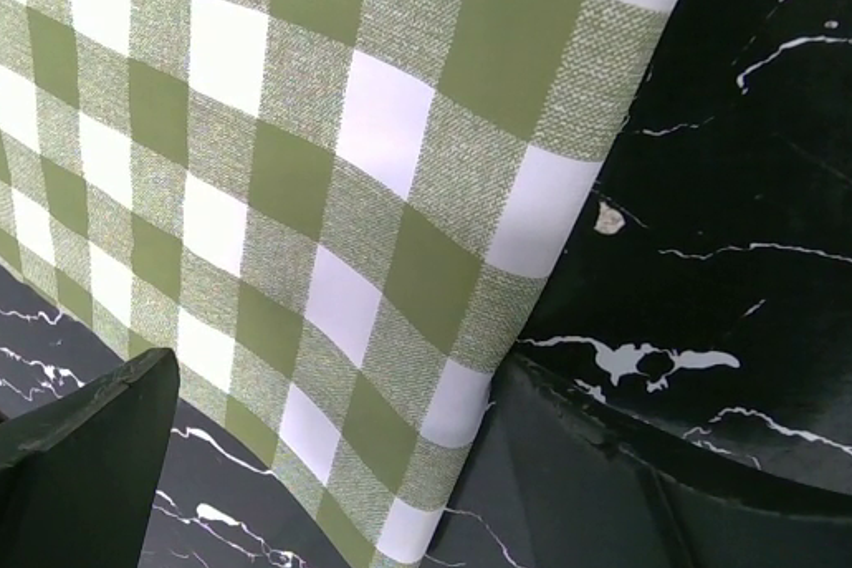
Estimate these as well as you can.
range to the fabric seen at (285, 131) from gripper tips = 6 centimeters.
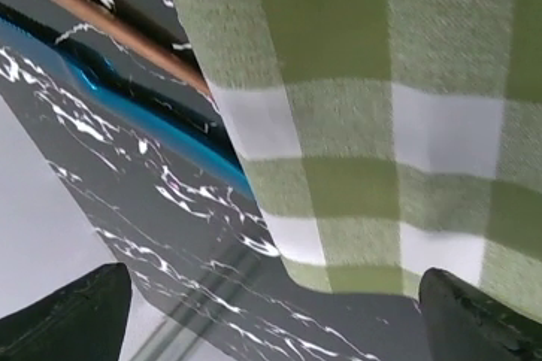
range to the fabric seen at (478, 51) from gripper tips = 7 centimeters.
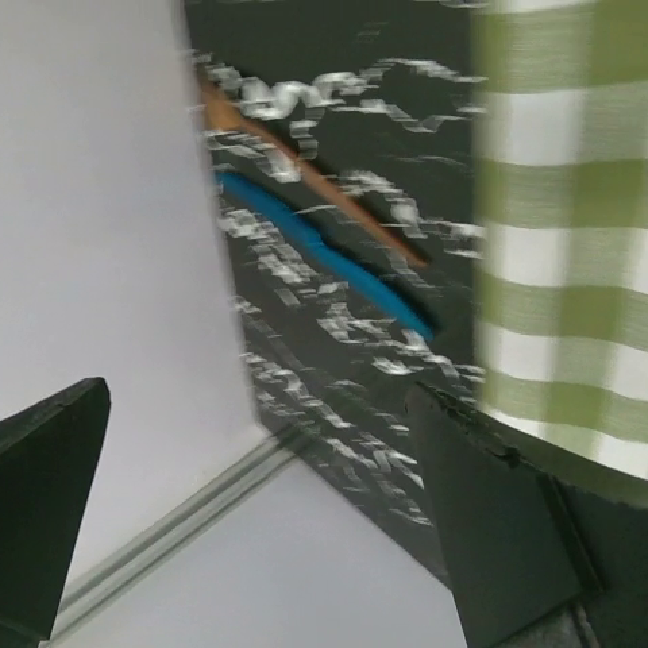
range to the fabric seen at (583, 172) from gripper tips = 14 centimeters.
